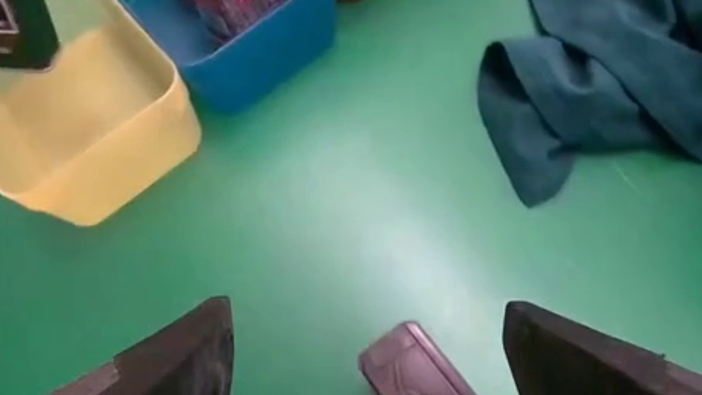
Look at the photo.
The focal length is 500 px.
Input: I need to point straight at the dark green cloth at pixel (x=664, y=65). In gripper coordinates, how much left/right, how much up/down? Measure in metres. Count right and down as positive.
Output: (0.185, -0.048)
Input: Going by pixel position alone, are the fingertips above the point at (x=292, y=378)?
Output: yes
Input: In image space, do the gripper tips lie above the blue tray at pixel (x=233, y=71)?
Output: no
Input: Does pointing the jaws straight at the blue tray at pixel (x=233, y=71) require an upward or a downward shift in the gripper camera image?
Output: up
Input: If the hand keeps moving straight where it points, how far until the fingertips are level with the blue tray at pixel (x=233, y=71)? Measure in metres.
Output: 0.246
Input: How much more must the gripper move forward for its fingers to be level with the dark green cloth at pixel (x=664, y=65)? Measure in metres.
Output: 0.202
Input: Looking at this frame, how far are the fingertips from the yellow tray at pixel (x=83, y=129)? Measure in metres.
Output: 0.349
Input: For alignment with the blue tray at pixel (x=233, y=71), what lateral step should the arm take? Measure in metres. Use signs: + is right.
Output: -0.070
